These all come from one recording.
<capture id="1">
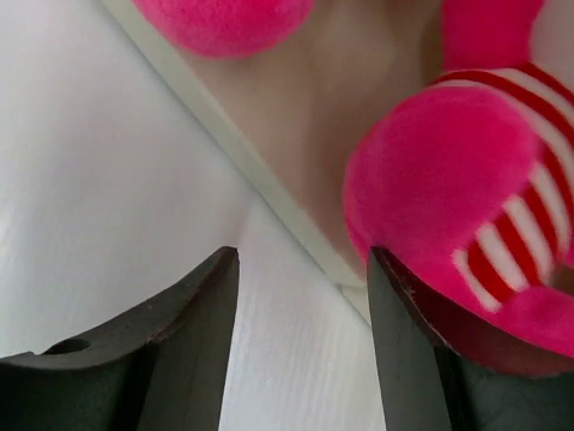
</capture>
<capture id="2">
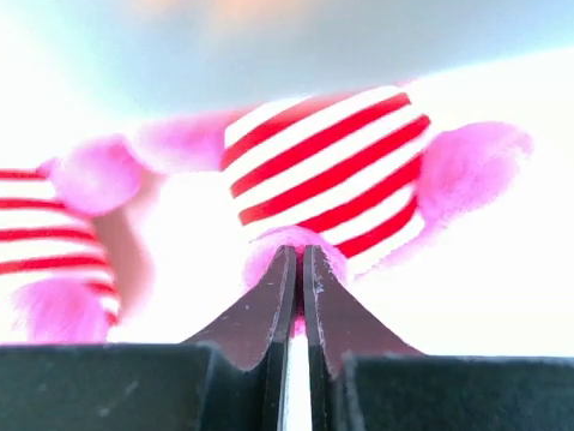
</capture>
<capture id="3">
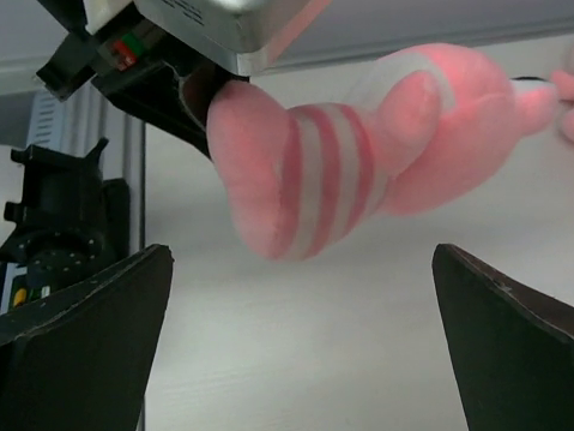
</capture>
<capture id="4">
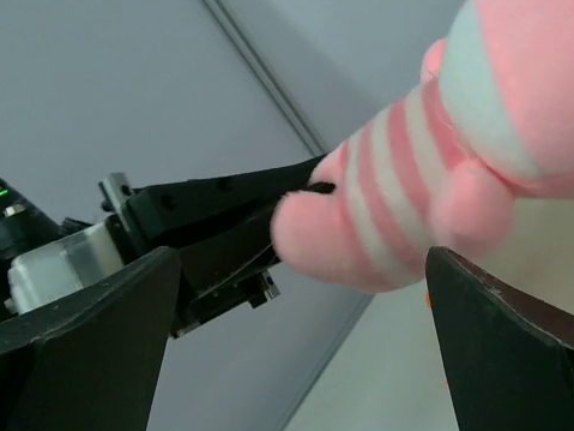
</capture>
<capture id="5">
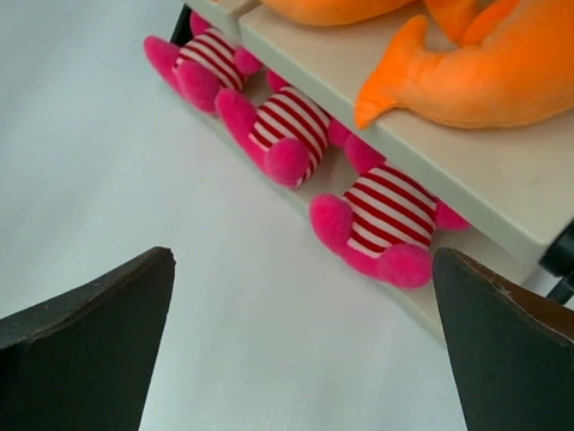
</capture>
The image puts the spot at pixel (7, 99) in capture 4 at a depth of 68.7 cm.
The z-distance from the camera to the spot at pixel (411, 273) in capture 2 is 20.4 cm.
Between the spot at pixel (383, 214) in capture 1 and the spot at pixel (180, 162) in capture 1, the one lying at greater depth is the spot at pixel (180, 162) in capture 1.
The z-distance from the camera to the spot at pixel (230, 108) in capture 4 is 87.4 cm.
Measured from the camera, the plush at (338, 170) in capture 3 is 20.3 cm away.
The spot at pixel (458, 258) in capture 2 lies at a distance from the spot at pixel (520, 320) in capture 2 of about 4.6 cm.
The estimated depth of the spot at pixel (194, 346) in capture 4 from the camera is 85.5 cm.
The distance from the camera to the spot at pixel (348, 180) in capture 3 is 20.7 cm.
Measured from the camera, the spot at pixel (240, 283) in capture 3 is 45.2 cm away.
